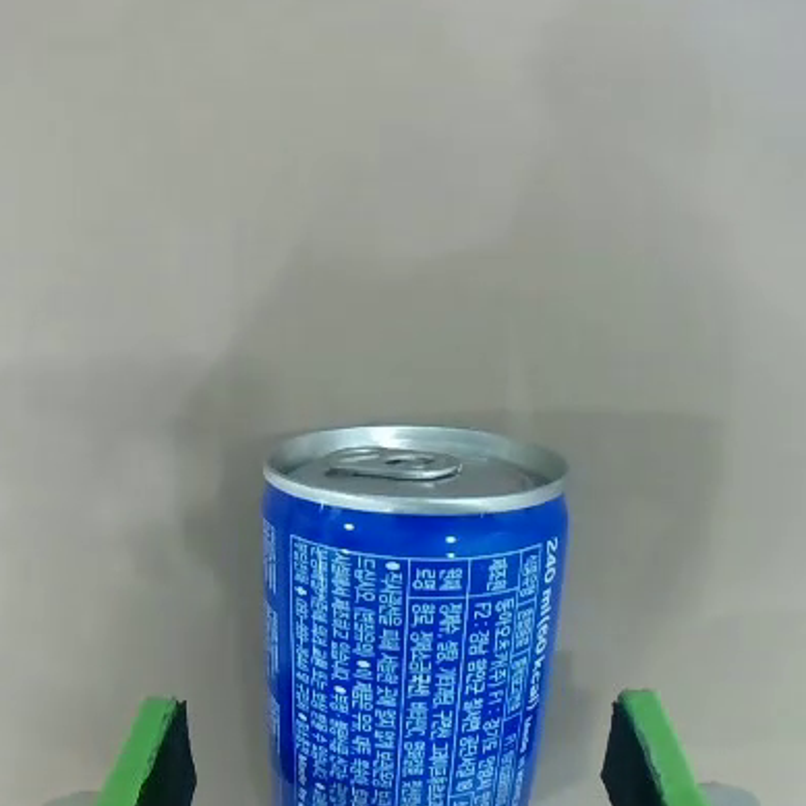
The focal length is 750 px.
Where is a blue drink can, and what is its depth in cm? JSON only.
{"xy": [413, 612], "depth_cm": 10.7}
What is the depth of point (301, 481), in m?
0.115
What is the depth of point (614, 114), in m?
0.124
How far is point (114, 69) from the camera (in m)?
0.130
